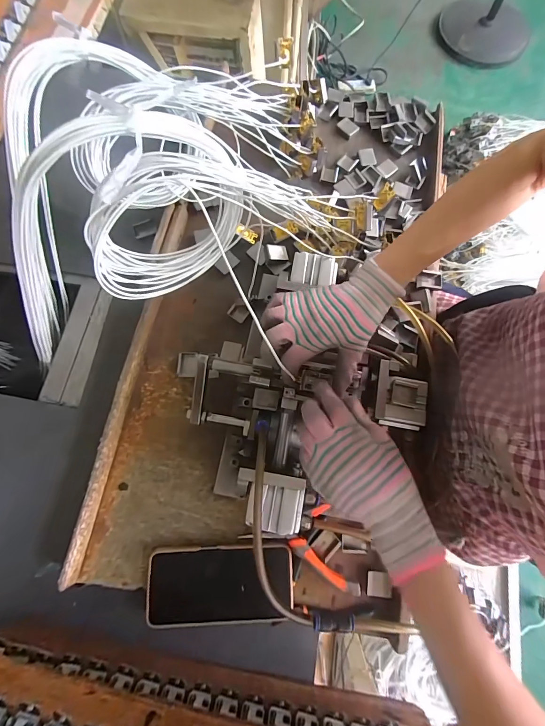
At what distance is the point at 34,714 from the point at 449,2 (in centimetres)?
276.3

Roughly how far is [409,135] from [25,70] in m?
0.551

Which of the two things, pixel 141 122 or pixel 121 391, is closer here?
pixel 141 122

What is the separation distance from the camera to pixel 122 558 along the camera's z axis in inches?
18.01

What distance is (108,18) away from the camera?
2.198ft

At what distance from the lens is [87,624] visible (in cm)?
47.7

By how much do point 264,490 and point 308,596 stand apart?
174 millimetres

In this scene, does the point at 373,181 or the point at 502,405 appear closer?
the point at 502,405

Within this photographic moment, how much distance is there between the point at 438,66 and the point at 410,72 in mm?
152

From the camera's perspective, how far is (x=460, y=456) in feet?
1.128

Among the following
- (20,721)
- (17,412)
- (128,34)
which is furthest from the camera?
(128,34)

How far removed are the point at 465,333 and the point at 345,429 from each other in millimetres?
191

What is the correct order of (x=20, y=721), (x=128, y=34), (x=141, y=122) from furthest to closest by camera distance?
(x=128, y=34) → (x=20, y=721) → (x=141, y=122)

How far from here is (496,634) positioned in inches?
39.92

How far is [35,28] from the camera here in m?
0.572

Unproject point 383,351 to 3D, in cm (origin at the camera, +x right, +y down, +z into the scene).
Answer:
(14.9, -2.1, 43.5)

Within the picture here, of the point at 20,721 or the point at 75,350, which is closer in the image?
the point at 20,721

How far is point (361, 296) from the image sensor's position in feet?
1.151

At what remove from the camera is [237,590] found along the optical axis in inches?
17.10

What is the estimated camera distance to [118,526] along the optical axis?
45.9 centimetres

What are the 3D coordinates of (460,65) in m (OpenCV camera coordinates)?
(0.923, -1.463, 1.381)

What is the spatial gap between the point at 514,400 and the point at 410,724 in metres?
0.372

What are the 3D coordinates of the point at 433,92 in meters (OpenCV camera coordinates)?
(0.777, -1.305, 1.377)
